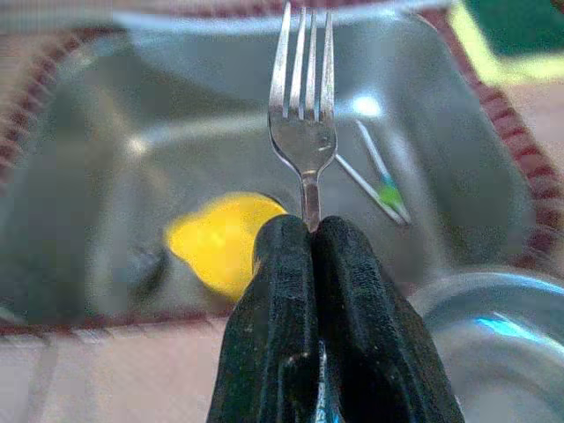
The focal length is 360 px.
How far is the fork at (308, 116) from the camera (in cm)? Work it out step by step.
Real size ≈ 2.5 cm
Endpoints: (268, 118), (333, 116)
Apparent size = √((333 - 268)² + (118 - 116)²) = 65 px
Depth = focal length · real size / apparent size = 360 · 2.5 / 65 = 13.8 cm
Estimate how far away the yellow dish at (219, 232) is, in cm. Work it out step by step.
Real size ≈ 9.9 cm
Endpoints: (197, 276), (240, 193)
Apparent size = √((240 - 197)² + (276 - 193)²) = 93 px
Depth = focal length · real size / apparent size = 360 · 9.9 / 93 = 38.3 cm
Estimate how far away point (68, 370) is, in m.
0.201
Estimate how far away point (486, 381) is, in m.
0.177
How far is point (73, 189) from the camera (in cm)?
35.1
